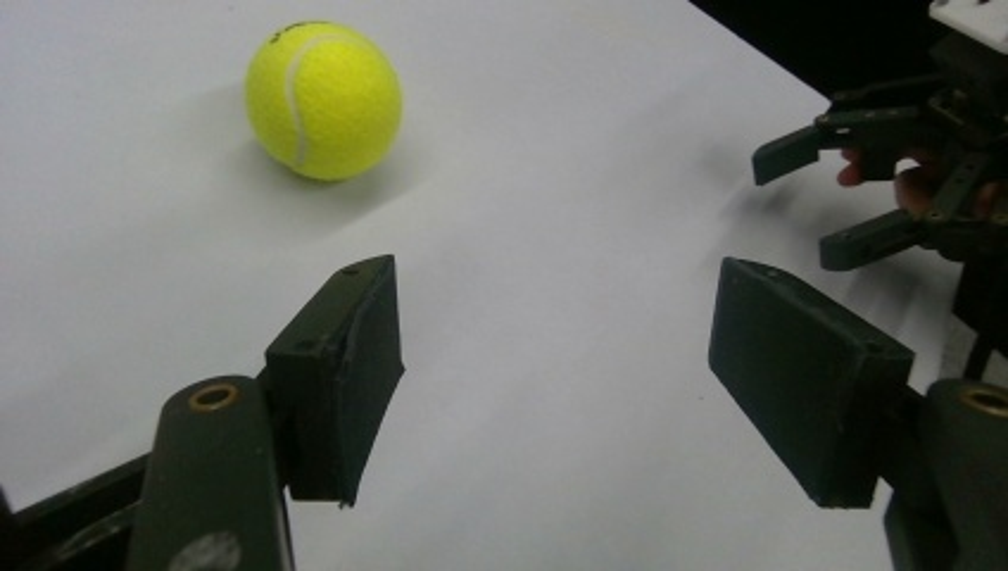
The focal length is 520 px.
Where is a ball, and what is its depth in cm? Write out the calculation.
Location: (324, 98)
Endpoints: (246, 101), (402, 101)
Apparent span = 402 - 246 = 156 px
Real span ~ 6.4 cm
Depth = focal length * real span / apparent span = 520 * 6.4 / 156 = 21.3 cm
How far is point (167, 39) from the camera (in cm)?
27.0
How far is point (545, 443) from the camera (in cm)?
21.3
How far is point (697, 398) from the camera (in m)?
0.25
